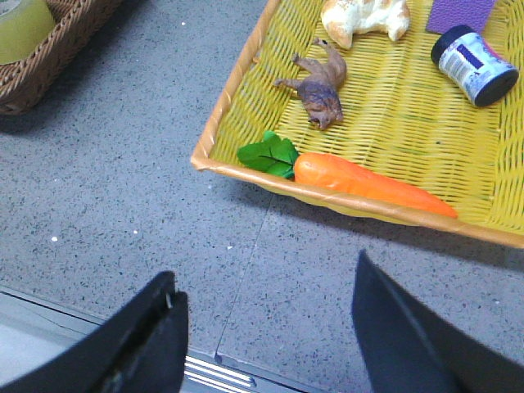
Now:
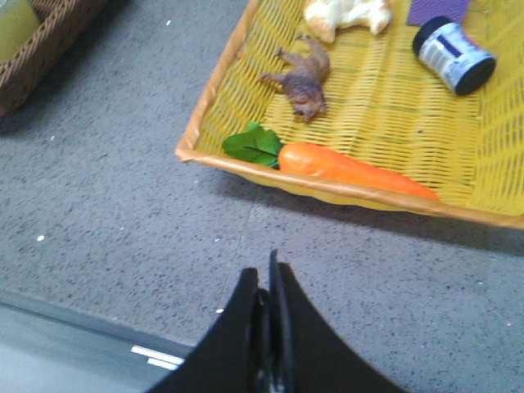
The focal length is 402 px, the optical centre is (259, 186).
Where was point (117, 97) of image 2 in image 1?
[131, 98]
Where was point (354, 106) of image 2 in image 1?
[371, 114]
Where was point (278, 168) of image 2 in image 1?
[294, 178]
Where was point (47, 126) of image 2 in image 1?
[62, 126]
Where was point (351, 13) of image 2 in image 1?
[369, 19]
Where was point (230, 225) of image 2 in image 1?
[243, 233]
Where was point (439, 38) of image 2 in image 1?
[459, 47]
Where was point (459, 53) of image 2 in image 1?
[480, 64]
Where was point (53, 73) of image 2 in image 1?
[68, 72]
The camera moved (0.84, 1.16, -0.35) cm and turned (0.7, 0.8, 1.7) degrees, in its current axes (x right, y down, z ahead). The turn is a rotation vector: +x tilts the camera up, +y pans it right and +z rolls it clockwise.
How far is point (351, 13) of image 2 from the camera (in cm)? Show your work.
Match in image 1: (369, 19)
Lens distortion: small
With the camera's turn undone = (369, 19) rotated by (-0.7, -0.8, -1.7) degrees = (358, 22)
Parallax in y = 22 − 13 = 9 px, too small to triangulate
Depth by eye ≈ 46.8 cm
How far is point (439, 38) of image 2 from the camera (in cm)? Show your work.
Match in image 1: (459, 47)
Lens distortion: small
With the camera's turn undone = (459, 47) rotated by (-0.7, -0.8, -1.7) degrees = (447, 48)
Parallax in y = 48 − 38 = 10 px
Pixels from centre = 48 − 186 = -138 px
Depth = (focal length × move down − pixels from centre × move ahead) / parallax = (402 × 1.16 − (-138) × (-0.35)) / 10 = (466.32 − 48.3) / 10 = 418.02 / 10 = 41.8 cm
